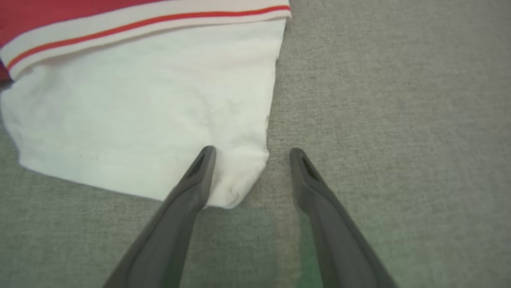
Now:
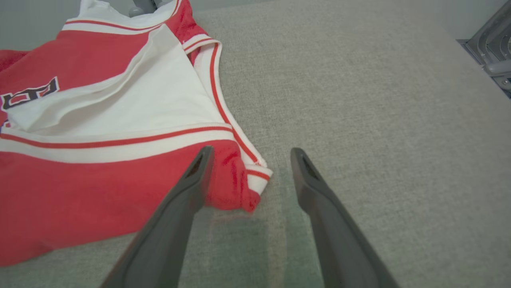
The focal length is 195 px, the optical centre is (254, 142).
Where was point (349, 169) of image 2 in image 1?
[408, 38]
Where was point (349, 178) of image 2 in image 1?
[409, 45]
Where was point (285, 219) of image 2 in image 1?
[343, 70]
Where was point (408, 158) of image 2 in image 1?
[467, 39]
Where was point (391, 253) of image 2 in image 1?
[452, 108]
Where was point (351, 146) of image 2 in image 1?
[410, 21]
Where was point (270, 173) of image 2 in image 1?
moved
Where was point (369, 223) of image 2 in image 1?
[430, 82]
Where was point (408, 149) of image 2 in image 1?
[467, 32]
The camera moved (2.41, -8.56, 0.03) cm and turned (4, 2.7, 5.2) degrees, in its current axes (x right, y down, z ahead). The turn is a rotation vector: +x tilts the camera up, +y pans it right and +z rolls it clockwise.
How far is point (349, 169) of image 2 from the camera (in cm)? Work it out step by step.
Match in image 1: (408, 38)
Lens distortion: too large to triangulate
Estimated depth ≈ 13.1 cm
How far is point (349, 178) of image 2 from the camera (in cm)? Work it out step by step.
Match in image 1: (409, 45)
Lens distortion: too large to triangulate
Estimated depth ≈ 12.9 cm
